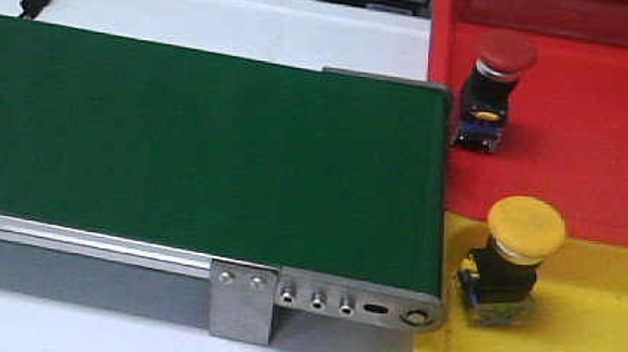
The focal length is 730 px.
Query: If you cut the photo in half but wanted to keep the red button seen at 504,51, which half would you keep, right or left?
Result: right
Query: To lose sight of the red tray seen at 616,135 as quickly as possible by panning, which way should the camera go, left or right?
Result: left
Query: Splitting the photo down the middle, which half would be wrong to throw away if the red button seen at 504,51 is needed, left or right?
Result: right
